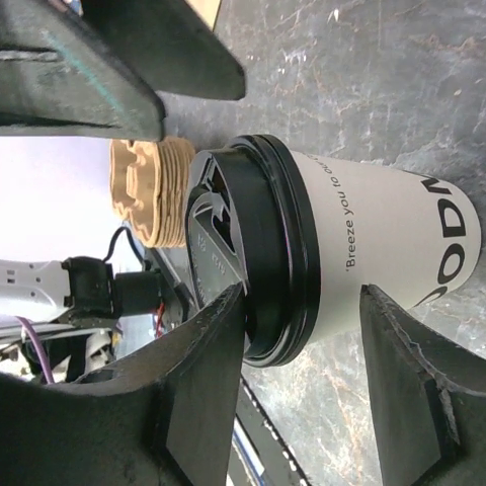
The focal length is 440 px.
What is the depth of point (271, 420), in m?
0.39
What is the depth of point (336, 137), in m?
0.30
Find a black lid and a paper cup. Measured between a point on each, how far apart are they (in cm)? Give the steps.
Black lid: pixel (251, 227), depth ≈ 13.1 cm
Paper cup: pixel (335, 225), depth ≈ 14.4 cm
Gap across the image ≈ 2.6 cm
Depth gap = 14.4 - 13.1 = 1.3 cm
Straight-line distance = √(gap across the image² + depth gap²) = √(2.6² + 1.3²) = 2.9 cm
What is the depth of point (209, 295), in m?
0.17
